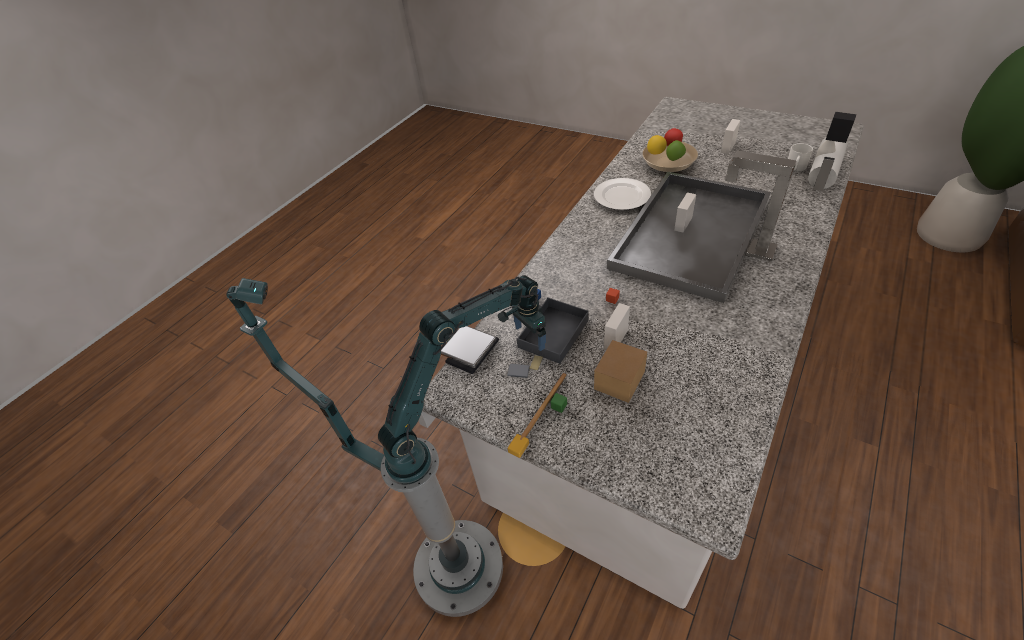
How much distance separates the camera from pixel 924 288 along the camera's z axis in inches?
122.76

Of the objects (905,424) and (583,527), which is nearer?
(583,527)

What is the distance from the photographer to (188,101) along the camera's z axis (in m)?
3.565

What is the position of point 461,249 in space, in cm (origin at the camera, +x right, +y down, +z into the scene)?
(-36.4, -50.8, 380.0)

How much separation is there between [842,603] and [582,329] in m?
1.484

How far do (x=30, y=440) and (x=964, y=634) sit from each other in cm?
452.3

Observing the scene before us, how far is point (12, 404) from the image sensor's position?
3178mm

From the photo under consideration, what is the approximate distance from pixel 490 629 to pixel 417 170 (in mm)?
3670

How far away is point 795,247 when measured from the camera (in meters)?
2.096

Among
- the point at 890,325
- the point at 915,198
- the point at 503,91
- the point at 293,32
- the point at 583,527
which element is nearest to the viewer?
the point at 583,527

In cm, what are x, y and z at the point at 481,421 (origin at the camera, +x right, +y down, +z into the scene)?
(-9.7, 32.2, 167.4)

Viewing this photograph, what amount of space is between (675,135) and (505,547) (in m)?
2.058

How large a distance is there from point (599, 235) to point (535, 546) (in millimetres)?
1380

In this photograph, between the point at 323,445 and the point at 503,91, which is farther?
the point at 503,91

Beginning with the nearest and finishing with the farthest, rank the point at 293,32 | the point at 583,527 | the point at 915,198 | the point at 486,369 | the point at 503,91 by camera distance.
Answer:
the point at 486,369 → the point at 583,527 → the point at 915,198 → the point at 293,32 → the point at 503,91

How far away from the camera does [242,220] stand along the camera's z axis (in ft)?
13.728

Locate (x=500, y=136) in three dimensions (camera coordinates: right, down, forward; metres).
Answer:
(-0.107, -1.711, 4.920)

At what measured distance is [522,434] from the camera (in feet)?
5.238

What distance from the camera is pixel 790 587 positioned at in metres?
2.097

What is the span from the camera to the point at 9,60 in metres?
2.752

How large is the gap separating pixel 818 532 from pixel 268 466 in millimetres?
2596

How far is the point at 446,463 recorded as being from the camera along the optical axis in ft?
8.608

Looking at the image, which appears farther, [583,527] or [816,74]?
[816,74]
